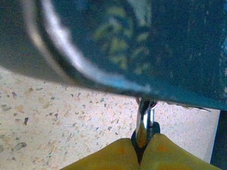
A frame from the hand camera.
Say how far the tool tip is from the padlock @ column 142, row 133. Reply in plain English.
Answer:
Measured at the fingertips, my distance to the padlock @ column 142, row 133 is 11 millimetres.
